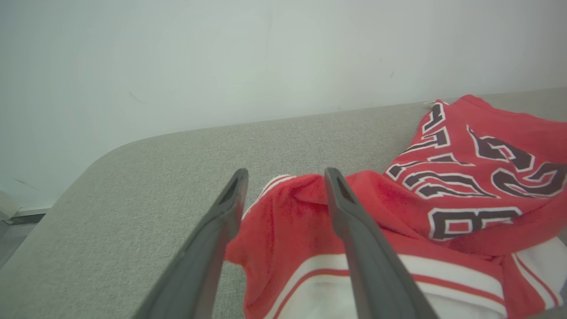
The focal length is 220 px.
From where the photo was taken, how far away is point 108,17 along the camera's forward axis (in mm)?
376

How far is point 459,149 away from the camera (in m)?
0.173

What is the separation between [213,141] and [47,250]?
0.214 meters

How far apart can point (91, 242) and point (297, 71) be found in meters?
0.446

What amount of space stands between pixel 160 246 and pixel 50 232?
147 mm

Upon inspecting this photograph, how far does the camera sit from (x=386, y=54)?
1.507 ft

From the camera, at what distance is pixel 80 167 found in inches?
22.08

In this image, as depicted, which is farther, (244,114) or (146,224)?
(244,114)

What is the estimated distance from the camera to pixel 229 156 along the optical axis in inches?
10.83

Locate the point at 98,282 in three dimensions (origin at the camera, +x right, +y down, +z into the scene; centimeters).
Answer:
(-15.3, 9.4, 16.9)

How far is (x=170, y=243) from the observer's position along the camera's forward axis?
0.187 meters

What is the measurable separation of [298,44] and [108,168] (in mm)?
403

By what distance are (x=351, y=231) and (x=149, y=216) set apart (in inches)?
8.35

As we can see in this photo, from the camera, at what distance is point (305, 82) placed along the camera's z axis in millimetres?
482

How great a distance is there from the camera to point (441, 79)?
0.503 meters

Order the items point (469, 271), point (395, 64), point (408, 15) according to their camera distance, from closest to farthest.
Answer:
point (469, 271) → point (408, 15) → point (395, 64)

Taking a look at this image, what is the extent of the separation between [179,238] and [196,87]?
0.380 m

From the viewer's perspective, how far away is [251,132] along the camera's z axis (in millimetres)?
322

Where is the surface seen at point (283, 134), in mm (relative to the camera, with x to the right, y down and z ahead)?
(0, -50, 308)

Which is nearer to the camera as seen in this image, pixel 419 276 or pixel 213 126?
pixel 419 276

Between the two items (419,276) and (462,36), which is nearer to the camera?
(419,276)

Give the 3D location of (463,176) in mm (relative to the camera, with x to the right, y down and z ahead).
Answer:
(129, 5, 149)

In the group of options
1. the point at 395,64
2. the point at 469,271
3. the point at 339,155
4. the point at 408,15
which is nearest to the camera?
the point at 469,271
